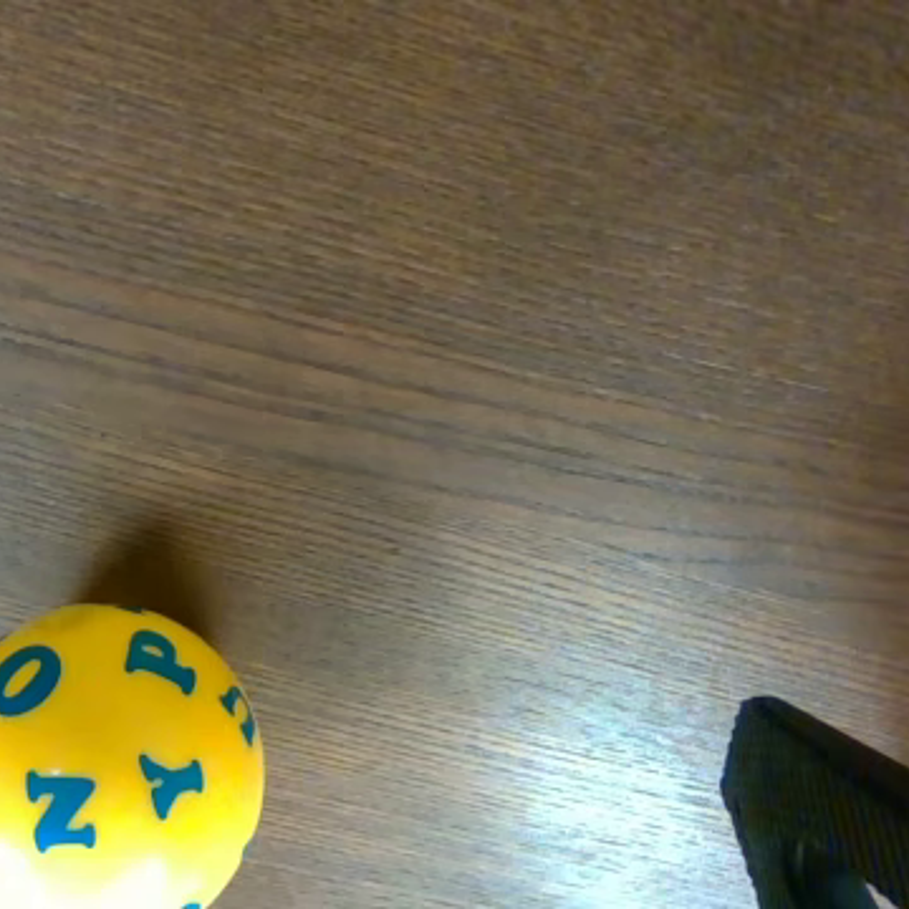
**In this wrist-cam shot, is the ball on the left or the right side of the fingers? Answer in JSON.**
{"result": "left"}

**How far does the hand need to go straight ahead to be even with the ball in mm? No need to be exact. Answer in JSON.**
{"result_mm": 37}

